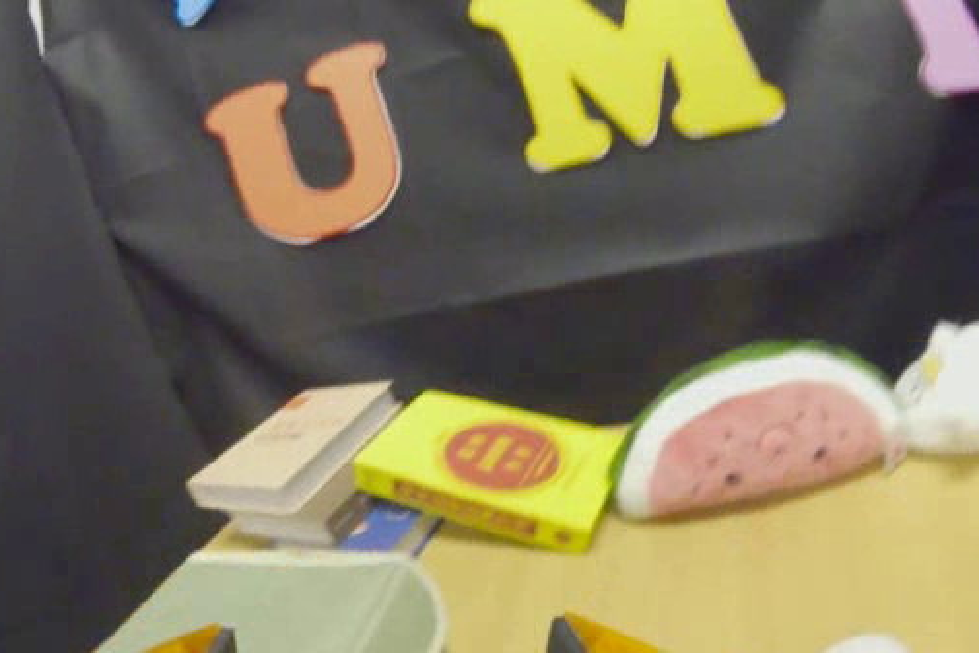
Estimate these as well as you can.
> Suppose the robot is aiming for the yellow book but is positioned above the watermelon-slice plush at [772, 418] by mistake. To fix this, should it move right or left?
left
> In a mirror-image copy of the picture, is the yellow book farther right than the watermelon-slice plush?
yes
